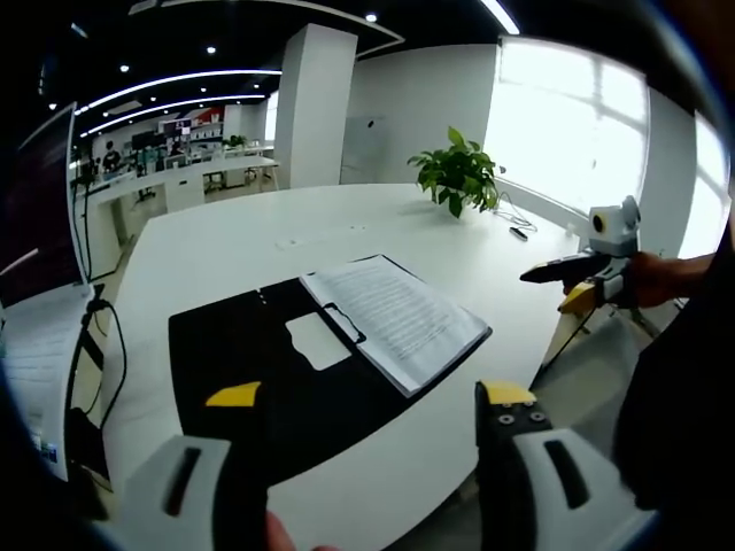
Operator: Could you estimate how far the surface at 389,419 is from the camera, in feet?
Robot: 0.8 ft.
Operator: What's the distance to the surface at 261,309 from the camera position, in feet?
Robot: 1.2 ft.
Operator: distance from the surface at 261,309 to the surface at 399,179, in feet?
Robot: 10.1 ft.
